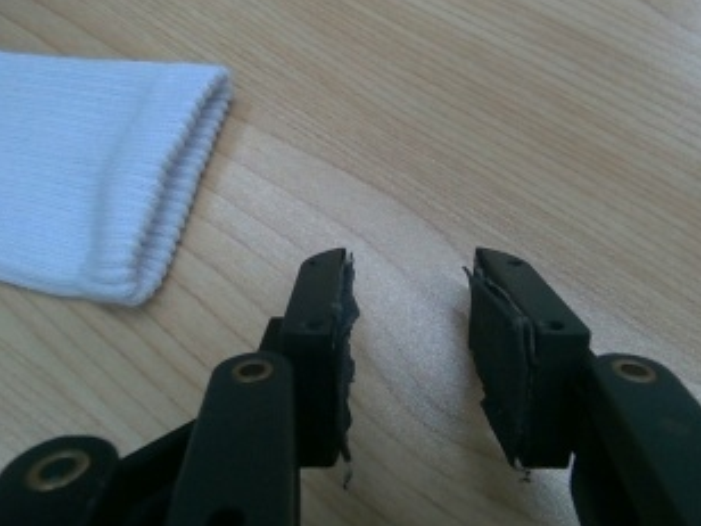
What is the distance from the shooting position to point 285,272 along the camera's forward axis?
0.408ft

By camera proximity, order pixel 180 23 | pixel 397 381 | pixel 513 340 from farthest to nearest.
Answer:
pixel 180 23
pixel 397 381
pixel 513 340

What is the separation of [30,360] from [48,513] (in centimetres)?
8.9

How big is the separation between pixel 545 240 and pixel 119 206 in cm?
10.5

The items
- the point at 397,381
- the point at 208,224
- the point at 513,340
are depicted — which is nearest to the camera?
the point at 513,340

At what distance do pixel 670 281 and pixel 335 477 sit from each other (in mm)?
89

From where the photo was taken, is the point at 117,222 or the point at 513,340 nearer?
the point at 513,340

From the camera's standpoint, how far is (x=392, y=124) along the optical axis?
0.136 meters

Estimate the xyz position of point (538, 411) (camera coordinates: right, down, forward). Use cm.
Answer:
(2.8, 2.2, 7.2)

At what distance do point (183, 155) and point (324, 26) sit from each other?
6.1 cm

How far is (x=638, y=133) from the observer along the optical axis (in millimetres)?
127

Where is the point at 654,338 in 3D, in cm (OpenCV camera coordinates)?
(6.8, 1.7, 10.8)

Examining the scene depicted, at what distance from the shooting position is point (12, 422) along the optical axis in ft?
0.392

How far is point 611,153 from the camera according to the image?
0.412 ft

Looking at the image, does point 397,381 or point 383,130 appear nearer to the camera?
point 397,381

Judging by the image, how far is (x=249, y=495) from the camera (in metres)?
0.050

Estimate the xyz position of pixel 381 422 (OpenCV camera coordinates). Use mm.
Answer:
(7, 35, 109)

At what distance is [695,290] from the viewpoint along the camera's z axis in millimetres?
111

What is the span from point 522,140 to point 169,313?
10.1 centimetres

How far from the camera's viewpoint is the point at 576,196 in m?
0.122

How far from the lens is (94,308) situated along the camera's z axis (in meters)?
0.127

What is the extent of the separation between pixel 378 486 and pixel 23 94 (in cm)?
14.8

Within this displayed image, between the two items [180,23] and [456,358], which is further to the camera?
[180,23]
